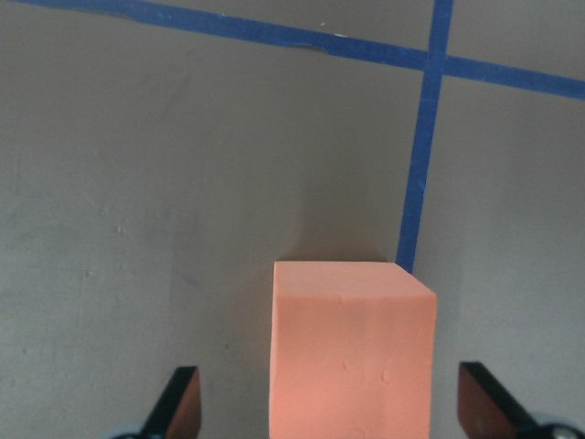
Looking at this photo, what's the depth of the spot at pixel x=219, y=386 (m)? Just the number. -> 0.218
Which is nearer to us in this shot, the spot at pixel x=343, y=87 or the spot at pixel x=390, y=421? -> spot at pixel x=390, y=421
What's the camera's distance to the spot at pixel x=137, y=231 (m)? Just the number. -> 0.206
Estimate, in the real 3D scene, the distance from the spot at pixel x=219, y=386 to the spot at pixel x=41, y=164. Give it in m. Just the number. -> 0.139
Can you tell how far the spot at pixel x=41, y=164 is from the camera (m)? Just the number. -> 0.198
